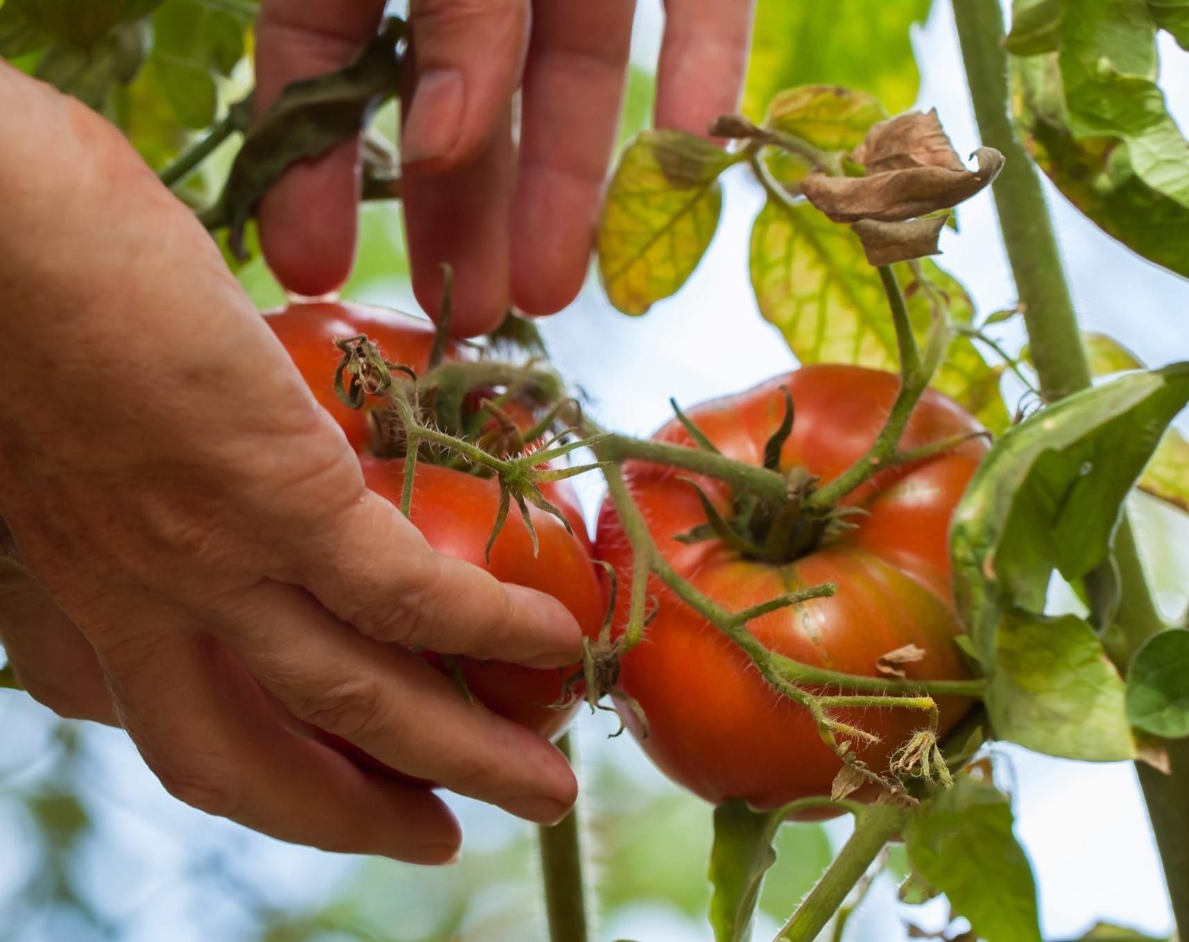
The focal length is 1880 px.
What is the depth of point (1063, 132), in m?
0.365
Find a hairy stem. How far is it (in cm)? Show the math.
Location: (900, 406)
Endpoints: (831, 506), (902, 291)
Apparent size = sqrt((902 - 831)^2 + (506 - 291)^2) = 226 px
True size ≈ 4.4 cm
Depth = focal length * true size / apparent size = 1880 * 4.4 / 226 = 36.6 cm
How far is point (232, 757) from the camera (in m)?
0.333
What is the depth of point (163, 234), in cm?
26.5
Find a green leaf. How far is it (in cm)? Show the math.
Location: (855, 304)
Endpoints: (753, 238), (1007, 416)
Apparent size = sqrt((1007 - 753)^2 + (416 - 238)^2) = 310 px
True size ≈ 7.1 cm
Depth = focal length * true size / apparent size = 1880 * 7.1 / 310 = 43.1 cm
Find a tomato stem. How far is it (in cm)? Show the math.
Location: (754, 650)
Endpoints: (594, 449), (932, 714)
Apparent size = sqrt((932 - 594)^2 + (714 - 449)^2) = 429 px
True size ≈ 7.7 cm
Depth = focal length * true size / apparent size = 1880 * 7.7 / 429 = 33.7 cm
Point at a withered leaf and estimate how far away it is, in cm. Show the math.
Location: (306, 127)
Endpoints: (206, 225), (403, 35)
Apparent size = sqrt((403 - 206)^2 + (225 - 35)^2) = 274 px
True size ≈ 6.2 cm
Depth = focal length * true size / apparent size = 1880 * 6.2 / 274 = 42.5 cm
